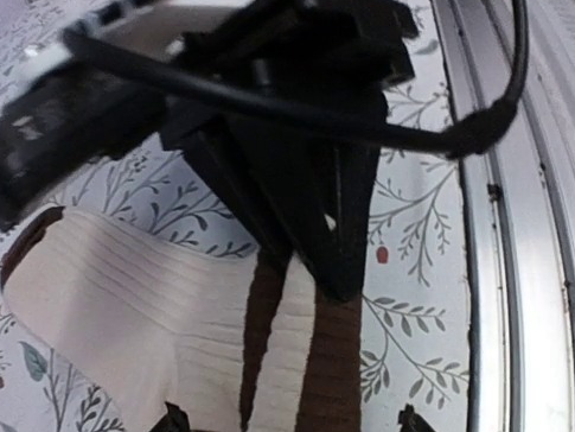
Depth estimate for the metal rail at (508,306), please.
14.6 centimeters

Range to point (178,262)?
18.9 centimeters

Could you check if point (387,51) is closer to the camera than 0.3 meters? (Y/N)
Y

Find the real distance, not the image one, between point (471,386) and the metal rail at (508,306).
3.6 centimeters

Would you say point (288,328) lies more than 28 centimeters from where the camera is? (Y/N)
N

